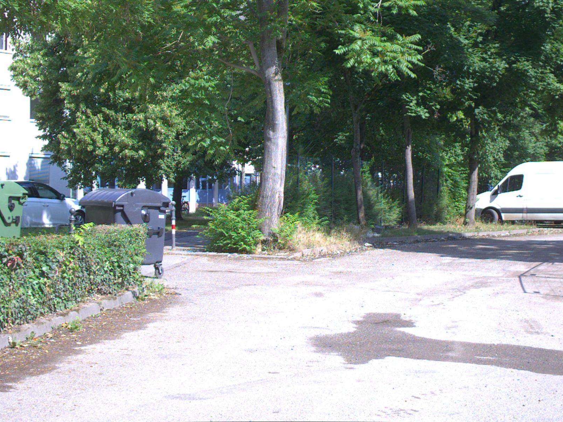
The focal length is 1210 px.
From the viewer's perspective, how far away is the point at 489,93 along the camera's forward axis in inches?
1384

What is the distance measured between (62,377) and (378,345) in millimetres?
4106

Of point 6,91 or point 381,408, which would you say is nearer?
point 381,408

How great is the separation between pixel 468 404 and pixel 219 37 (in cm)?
1602

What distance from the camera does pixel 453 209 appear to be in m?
44.7

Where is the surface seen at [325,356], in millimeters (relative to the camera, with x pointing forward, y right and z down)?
(11916, 432, 1431)

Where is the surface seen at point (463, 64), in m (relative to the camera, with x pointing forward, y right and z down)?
(29.34, 4.43, -3.54)

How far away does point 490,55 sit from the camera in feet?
115

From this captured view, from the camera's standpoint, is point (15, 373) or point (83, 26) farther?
point (83, 26)

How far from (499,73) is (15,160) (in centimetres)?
2843

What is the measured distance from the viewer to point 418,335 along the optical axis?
14.0 m

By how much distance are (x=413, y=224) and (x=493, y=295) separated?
20.0 meters

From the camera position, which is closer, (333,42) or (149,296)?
(149,296)

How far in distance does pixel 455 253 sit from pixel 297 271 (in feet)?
25.0

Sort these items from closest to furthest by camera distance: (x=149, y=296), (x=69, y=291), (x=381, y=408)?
(x=381, y=408) → (x=69, y=291) → (x=149, y=296)

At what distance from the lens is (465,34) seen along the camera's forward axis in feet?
95.1

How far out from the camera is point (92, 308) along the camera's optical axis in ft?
45.2

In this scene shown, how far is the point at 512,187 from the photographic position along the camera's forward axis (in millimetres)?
48130

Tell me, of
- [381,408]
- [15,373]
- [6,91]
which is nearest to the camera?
[381,408]

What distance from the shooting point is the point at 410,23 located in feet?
94.8

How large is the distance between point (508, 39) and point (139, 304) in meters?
22.1

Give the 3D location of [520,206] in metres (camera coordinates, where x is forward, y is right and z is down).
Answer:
(47.91, 9.50, -0.16)

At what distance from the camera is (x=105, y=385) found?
967 centimetres
